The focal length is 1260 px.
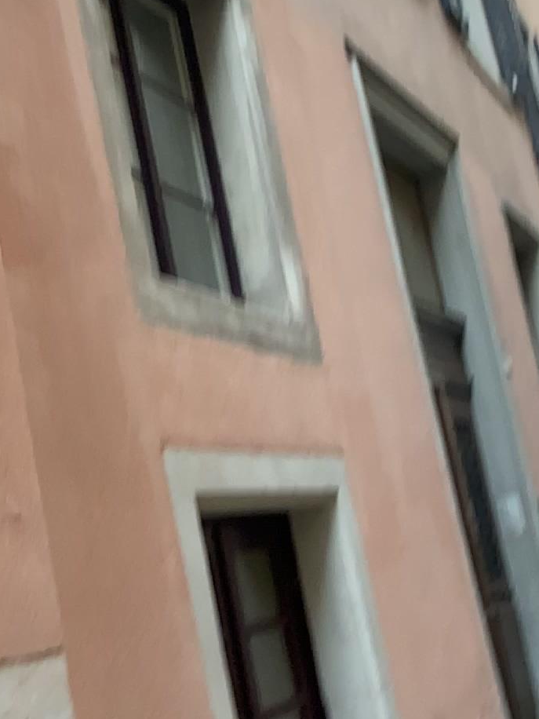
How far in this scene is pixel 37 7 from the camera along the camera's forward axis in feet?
9.70

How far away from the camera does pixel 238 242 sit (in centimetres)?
412

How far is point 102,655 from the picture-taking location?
250 centimetres

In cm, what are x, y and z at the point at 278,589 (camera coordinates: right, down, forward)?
(3, 75, 412)

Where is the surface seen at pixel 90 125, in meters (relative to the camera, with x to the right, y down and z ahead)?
(-0.43, -0.57, 3.06)

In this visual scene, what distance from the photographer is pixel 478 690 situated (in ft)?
16.0

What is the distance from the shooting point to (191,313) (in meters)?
3.40

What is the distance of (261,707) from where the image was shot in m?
3.77

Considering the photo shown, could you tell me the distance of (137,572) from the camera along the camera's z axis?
8.92 feet

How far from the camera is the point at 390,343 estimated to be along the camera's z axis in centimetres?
491

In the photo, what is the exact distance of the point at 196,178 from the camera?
13.4 feet
